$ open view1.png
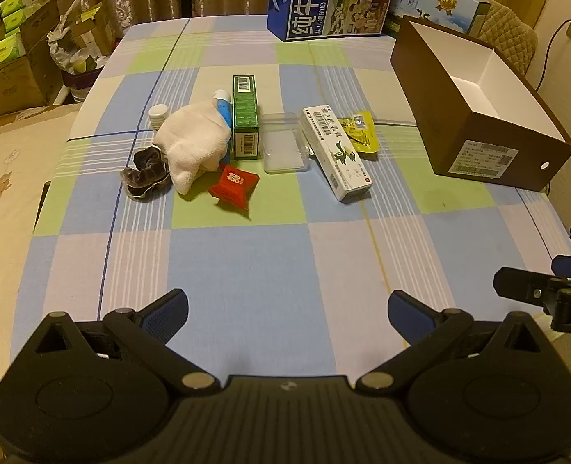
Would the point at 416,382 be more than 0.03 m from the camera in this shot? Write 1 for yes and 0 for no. 1
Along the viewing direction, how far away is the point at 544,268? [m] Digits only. 0.324
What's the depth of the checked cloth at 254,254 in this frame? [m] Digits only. 0.309
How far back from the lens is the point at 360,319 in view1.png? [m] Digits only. 0.280
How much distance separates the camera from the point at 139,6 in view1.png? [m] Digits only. 1.182
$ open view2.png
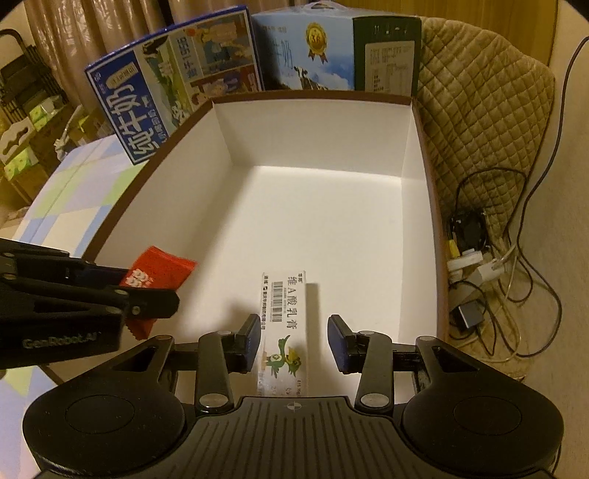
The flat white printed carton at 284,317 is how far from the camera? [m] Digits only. 0.223
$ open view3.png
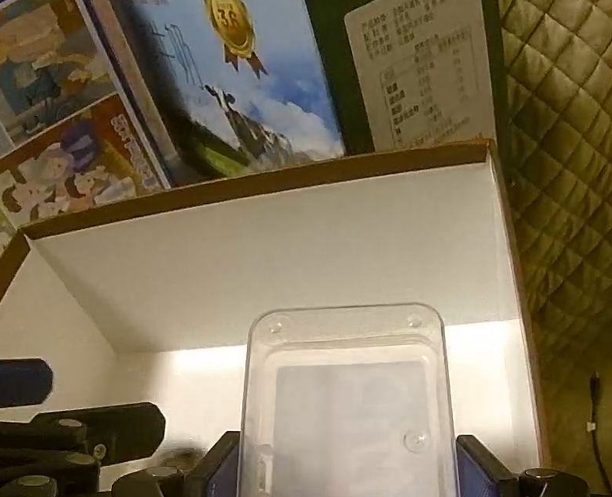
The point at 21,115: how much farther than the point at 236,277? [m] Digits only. 0.072
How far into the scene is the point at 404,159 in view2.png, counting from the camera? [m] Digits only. 0.309
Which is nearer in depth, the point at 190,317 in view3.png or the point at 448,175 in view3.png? point at 448,175 in view3.png
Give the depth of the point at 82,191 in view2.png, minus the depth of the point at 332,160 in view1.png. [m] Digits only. 0.103
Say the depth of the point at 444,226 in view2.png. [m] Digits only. 0.632
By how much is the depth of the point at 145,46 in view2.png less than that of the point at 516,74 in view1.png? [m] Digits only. 0.140
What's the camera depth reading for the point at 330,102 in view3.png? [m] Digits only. 0.263
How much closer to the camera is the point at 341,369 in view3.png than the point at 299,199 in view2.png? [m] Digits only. 0.195
